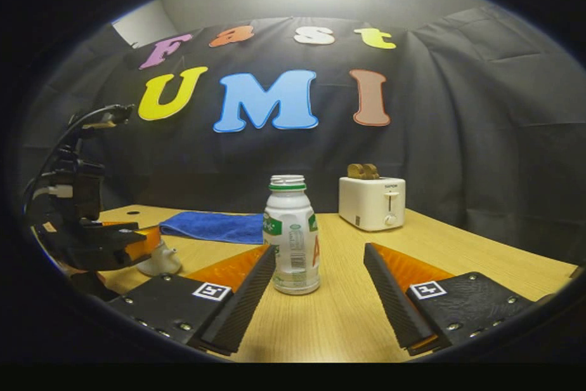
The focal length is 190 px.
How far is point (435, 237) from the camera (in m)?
0.365
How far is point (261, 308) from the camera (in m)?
0.179
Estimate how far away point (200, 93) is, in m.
0.555
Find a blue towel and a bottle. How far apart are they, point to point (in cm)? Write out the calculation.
Blue towel: pixel (197, 225), depth ≈ 39.7 cm
Bottle: pixel (290, 221), depth ≈ 19.6 cm
Offset in the image plane ≈ 25.6 cm
Depth offset = 39.7 - 19.6 = 20.1 cm
Distance = sqrt(offset in the image plane^2 + depth offset^2) = sqrt(25.6^2 + 20.1^2) = 32.5 cm
